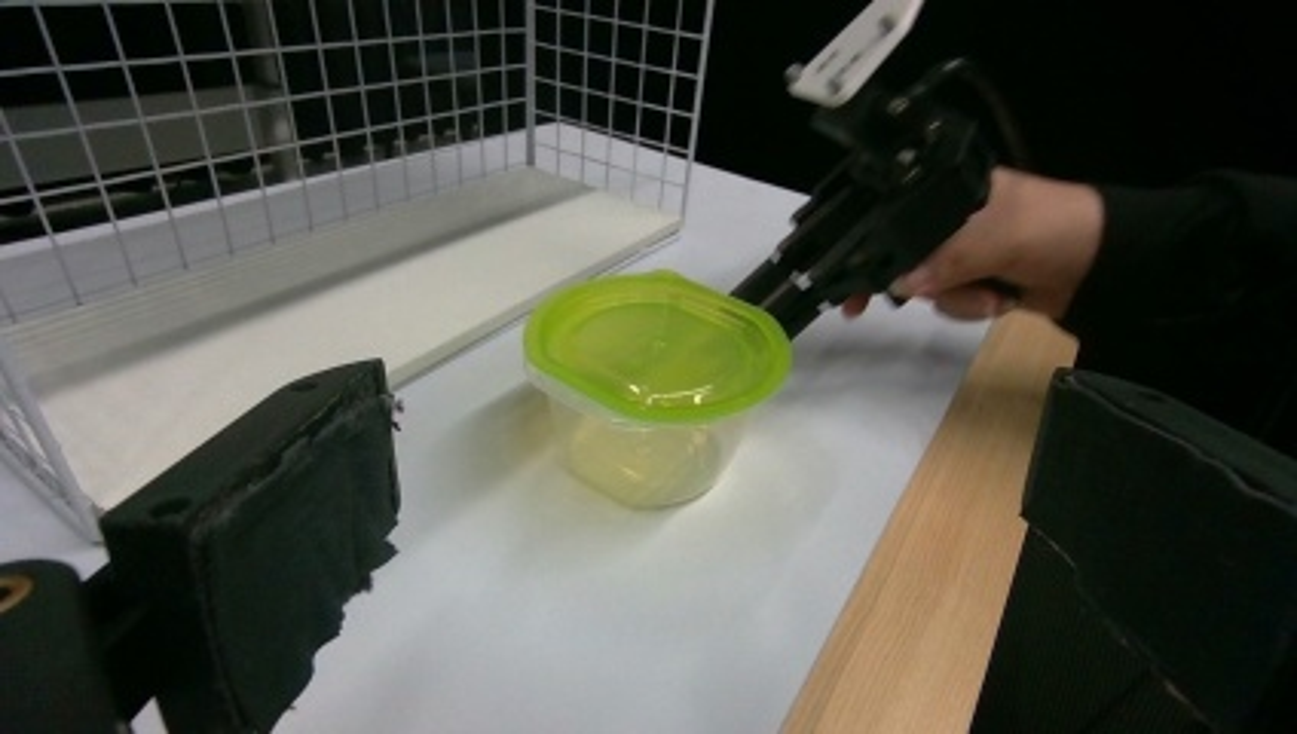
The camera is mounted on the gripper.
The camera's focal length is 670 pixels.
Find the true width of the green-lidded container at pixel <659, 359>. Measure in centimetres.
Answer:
10 cm
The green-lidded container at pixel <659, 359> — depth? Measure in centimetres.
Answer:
27 cm
